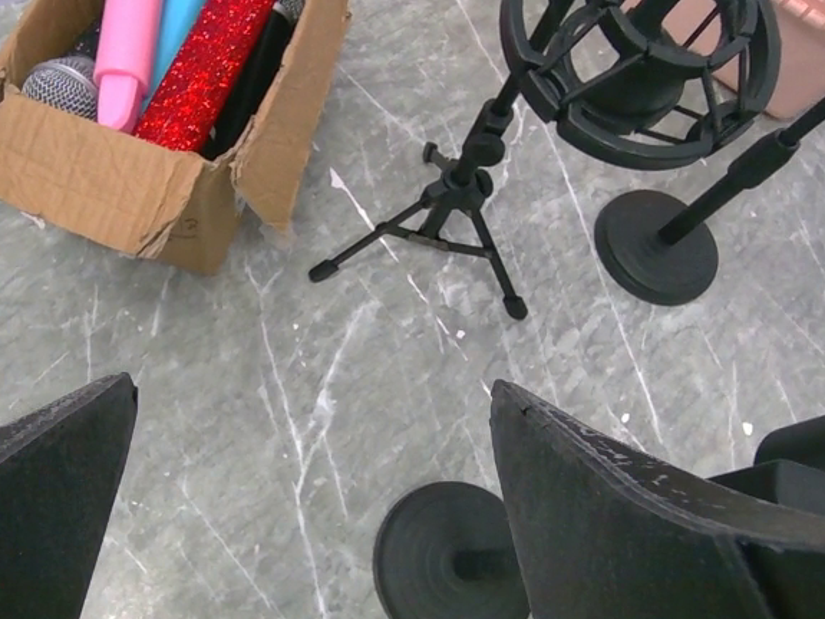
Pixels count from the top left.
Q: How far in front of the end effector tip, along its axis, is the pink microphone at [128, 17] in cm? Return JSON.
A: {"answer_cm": 29.0}
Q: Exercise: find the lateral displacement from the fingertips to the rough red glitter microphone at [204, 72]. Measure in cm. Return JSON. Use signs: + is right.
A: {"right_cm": -7.7}
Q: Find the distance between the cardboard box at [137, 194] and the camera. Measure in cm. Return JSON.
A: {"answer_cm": 34.2}
